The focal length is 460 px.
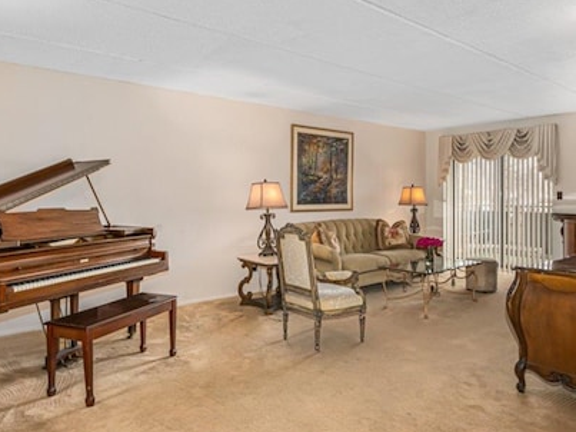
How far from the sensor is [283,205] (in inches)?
206

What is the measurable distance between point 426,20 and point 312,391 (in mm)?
2531

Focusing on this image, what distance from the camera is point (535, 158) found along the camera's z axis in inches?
263

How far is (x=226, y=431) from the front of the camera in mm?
2465

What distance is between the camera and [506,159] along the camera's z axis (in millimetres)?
7139

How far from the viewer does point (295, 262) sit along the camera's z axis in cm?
388

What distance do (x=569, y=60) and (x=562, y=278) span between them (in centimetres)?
230

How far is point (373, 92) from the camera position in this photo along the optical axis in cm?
511

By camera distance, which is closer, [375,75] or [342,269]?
[375,75]

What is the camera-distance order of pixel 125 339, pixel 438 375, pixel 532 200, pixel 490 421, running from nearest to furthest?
pixel 490 421 < pixel 438 375 < pixel 125 339 < pixel 532 200

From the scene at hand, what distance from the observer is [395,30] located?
3192mm

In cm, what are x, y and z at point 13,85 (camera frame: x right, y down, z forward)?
(-243, -116, 421)

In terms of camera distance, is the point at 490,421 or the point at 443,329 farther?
the point at 443,329

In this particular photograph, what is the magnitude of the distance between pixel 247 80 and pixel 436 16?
2.24 m

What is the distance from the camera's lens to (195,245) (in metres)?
5.38

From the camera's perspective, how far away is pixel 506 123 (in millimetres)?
6976

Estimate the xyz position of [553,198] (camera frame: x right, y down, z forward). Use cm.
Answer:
(389, -26, 652)

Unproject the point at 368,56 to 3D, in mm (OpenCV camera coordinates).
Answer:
(675, -1338, 3803)

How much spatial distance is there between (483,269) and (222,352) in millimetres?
3532

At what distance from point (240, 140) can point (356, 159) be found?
2150 mm

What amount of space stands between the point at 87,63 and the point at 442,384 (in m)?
3.89

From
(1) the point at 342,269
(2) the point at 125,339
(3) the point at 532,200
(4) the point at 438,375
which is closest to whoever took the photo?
(4) the point at 438,375

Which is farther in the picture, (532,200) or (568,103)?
(532,200)
